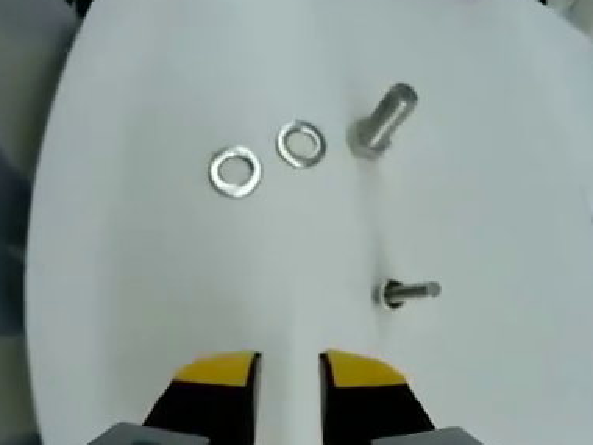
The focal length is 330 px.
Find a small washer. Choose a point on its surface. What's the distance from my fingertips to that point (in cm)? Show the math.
Where the fingertips would meet: pixel (286, 360), depth ≈ 12.5 cm
Small washer: pixel (233, 153), depth ≈ 22.1 cm
Ahead = object depth - fingertip depth = 22.1 - 12.5 = 9.6 cm
Right of the fingertips ≈ -3.3 cm
Down from the fingertips ≈ -9.9 cm
Total distance = √(ahead² + right² + down²) = √(9.6² + (-3.3)² + (-9.9)²) = 14.2 cm
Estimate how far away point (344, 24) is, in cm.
27.8
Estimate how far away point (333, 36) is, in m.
0.27
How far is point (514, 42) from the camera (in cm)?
33.6
